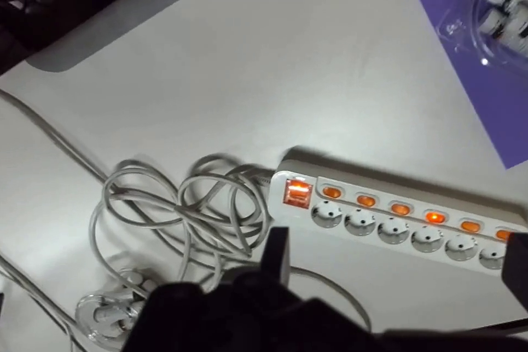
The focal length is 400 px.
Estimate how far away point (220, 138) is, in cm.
51.2
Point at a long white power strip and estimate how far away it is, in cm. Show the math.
Location: (439, 228)
Opposite edges: (389, 249), (404, 187)
Size in pixels = √((404 − 389)² + (249 − 187)²) = 64 px
True size ≈ 8.1 cm
Depth = focal length × true size / size in pixels = 400 × 8.1 / 64 = 50.6 cm
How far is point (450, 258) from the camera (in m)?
0.50
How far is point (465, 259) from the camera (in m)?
0.50
